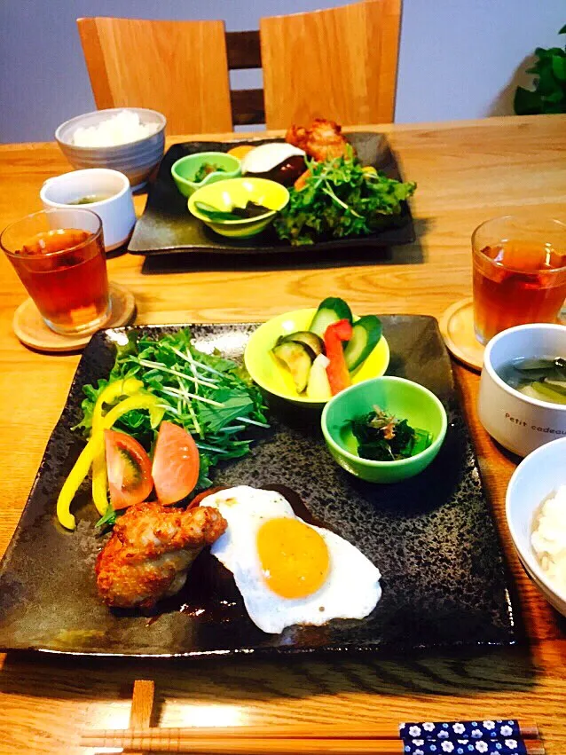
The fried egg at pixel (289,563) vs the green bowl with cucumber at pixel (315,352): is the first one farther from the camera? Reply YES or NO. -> NO.
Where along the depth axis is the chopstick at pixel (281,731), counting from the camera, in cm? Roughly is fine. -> 44 centimeters.
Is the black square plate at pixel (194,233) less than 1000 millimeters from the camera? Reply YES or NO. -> YES.
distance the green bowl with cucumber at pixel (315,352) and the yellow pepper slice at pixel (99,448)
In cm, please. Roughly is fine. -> 16 centimeters.
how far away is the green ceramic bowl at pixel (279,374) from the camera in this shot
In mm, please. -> 619 millimeters.
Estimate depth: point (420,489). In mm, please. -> 539 millimeters.
